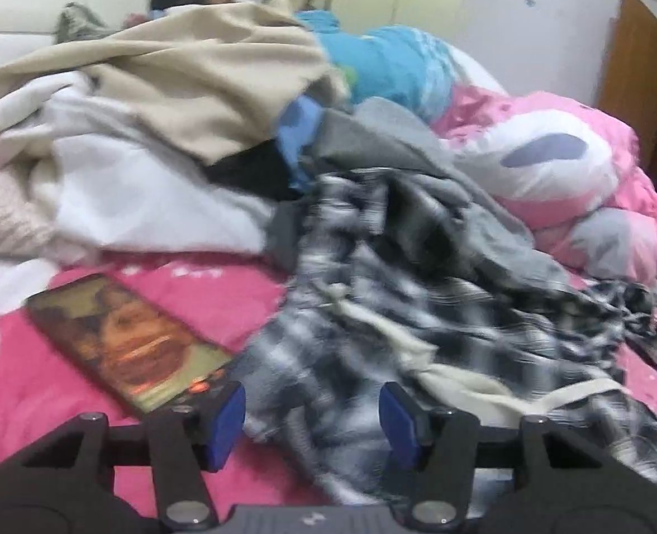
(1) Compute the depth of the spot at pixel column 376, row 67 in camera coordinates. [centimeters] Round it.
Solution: 66
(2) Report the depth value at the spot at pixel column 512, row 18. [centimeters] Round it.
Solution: 220
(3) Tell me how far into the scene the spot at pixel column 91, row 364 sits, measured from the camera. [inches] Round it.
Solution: 8
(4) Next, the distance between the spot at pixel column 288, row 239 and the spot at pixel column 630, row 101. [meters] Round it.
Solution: 2.79
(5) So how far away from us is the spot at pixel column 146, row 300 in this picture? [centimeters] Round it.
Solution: 27
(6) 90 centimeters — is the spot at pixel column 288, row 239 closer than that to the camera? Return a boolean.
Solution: true
